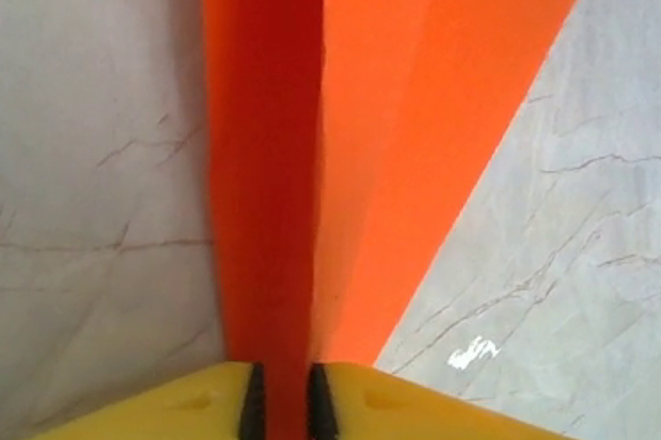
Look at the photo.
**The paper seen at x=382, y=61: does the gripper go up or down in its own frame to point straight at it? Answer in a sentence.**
For pointing at the paper seen at x=382, y=61, the required vertical shift in gripper coordinates is up.

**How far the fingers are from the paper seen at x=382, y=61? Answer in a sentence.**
Measured from the fingertips, the paper seen at x=382, y=61 is 48 mm away.

